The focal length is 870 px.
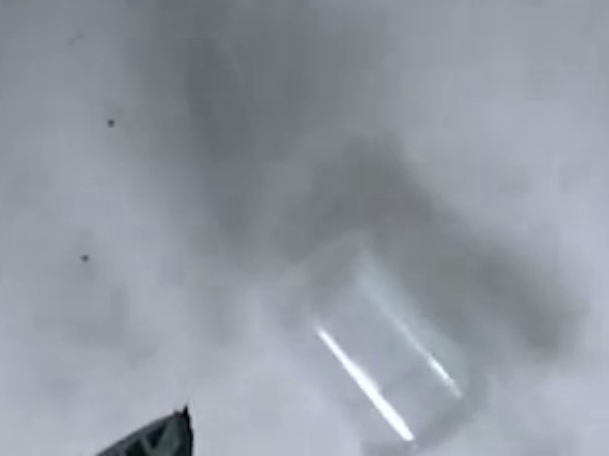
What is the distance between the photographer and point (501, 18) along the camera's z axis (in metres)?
0.128

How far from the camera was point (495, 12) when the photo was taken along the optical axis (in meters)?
0.127

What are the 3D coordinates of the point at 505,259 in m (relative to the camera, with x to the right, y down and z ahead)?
(0.033, 0.005, 0.144)

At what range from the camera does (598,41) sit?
0.130 metres

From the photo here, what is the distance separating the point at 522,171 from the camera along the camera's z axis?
0.452ft

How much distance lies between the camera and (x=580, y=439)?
158mm

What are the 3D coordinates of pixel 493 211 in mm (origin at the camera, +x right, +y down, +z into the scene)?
(30, -3, 140)

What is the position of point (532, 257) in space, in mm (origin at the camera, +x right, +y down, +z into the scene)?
(37, 5, 144)

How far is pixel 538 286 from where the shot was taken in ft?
0.479

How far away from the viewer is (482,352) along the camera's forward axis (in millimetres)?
150

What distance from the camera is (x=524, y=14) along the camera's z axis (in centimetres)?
12.7

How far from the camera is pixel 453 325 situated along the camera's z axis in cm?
14.8
